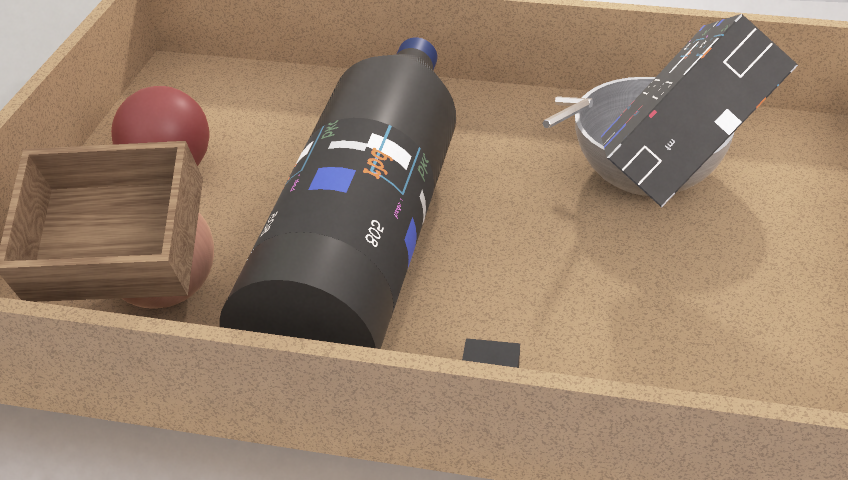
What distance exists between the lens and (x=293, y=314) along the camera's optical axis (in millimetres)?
594

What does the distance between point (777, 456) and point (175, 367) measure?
1.001ft

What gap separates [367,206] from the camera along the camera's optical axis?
63.6cm

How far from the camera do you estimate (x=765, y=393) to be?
631mm

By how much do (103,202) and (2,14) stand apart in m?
0.43

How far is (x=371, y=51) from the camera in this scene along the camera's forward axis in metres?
0.90

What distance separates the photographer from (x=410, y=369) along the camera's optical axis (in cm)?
55.2

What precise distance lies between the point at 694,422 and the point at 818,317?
0.18 metres

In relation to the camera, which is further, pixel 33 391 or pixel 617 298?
pixel 617 298

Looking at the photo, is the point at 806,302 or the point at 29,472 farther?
the point at 806,302

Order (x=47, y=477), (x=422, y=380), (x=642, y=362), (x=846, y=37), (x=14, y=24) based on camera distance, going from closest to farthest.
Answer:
(x=422, y=380) < (x=47, y=477) < (x=642, y=362) < (x=846, y=37) < (x=14, y=24)

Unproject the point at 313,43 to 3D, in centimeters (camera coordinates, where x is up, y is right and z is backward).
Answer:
(15.9, -8.9, -90.7)

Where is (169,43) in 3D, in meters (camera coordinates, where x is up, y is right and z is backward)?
(0.164, -0.212, -0.936)

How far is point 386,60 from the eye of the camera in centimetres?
75.1

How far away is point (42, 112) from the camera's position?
0.77m

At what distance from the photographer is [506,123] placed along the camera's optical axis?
0.85 meters

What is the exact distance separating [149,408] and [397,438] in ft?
0.46
